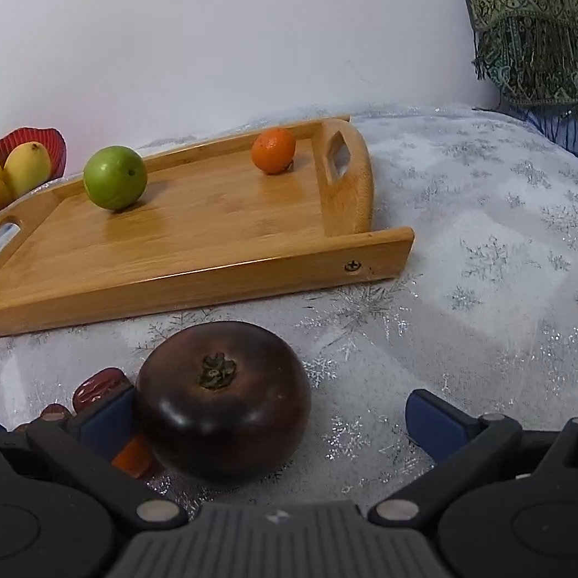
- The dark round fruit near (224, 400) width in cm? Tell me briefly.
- roughly 5.6 centimeters
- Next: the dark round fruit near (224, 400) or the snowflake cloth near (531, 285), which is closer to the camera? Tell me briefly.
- That's the dark round fruit.
